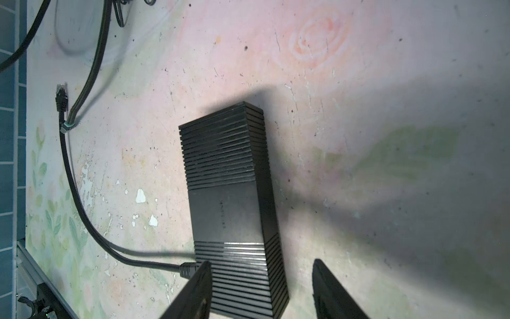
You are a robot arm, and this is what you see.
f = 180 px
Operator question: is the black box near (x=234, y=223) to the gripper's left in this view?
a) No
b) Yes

b

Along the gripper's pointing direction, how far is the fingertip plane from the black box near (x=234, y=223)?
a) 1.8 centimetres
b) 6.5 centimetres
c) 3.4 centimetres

c

